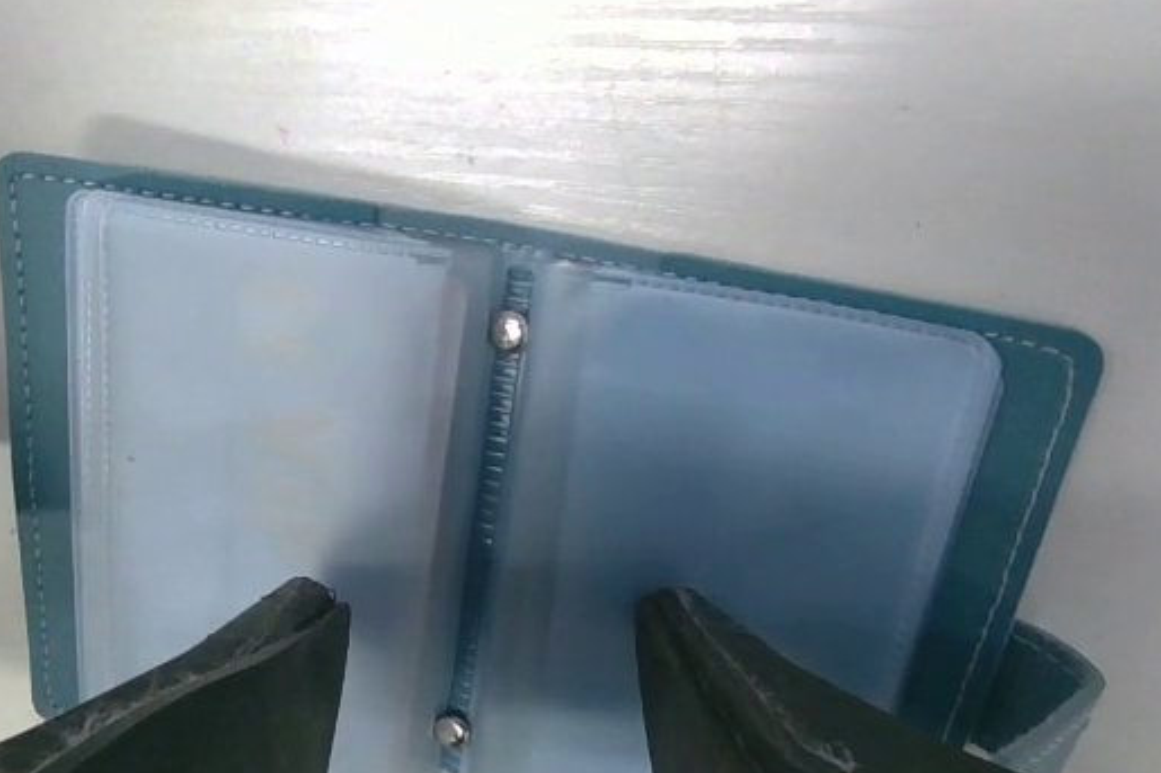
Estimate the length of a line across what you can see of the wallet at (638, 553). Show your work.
Real span ≈ 15.9 cm
Endpoints: (12, 440), (1017, 622)
Apparent span = √((1017 − 12)² + (622 − 440)²) = 1021 px
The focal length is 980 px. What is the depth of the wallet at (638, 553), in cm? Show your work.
Distance from the camera = focal length × real span / apparent span = 980 × 15.9 / 1021 = 15.3 cm
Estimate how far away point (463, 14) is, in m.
0.138
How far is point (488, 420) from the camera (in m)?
0.145
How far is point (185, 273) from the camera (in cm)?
14.2
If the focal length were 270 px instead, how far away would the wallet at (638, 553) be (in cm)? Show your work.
Distance from the camera = focal length × real span / apparent span = 270 × 15.9 / 1021 = 4.2 cm
